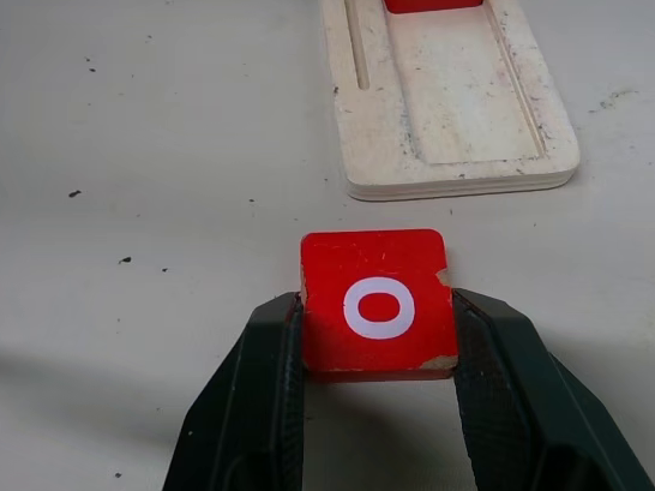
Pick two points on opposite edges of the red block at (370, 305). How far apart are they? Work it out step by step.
Actual size ≈ 2.9 cm
Endpoints: (305, 307), (451, 303)
Size in pixels = √((451 - 305)² + (307 - 303)²) = 146 px
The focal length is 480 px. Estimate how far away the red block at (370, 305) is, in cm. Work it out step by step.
Depth = focal length · actual size / size in pixels = 480 · 2.9 / 146 = 9.5 cm
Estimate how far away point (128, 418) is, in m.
0.089
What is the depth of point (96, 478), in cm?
8.4
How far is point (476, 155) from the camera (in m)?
0.117
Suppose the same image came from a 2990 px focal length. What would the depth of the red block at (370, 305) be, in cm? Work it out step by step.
Depth = focal length · actual size / size in pixels = 2990 · 2.9 / 146 = 59.4 cm
